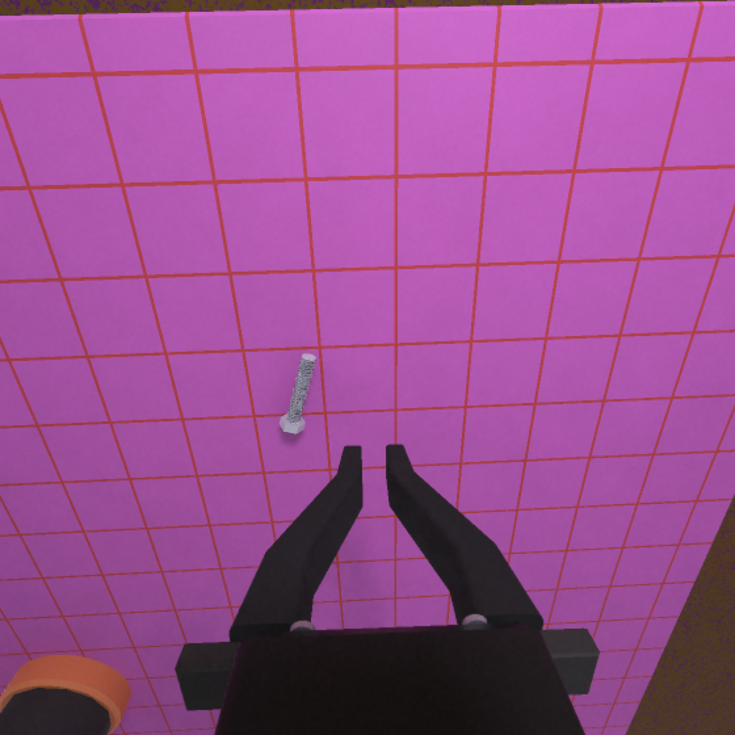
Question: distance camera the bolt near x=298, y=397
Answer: About 22.0 centimeters.

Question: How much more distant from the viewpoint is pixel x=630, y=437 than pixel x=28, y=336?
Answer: About 4.2 centimeters.

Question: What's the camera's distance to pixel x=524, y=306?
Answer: About 21.3 centimeters.

